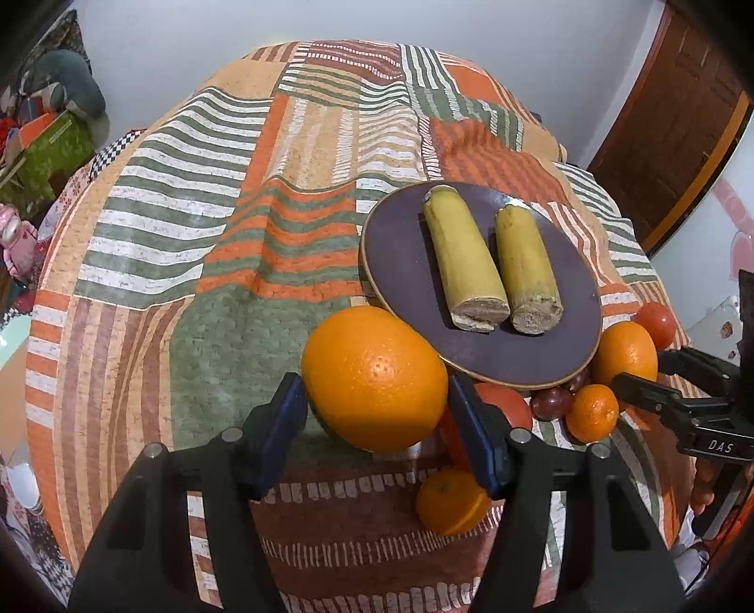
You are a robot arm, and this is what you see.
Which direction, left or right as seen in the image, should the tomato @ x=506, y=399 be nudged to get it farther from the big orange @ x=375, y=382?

right

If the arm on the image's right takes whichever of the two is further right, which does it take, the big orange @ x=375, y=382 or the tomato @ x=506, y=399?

the tomato

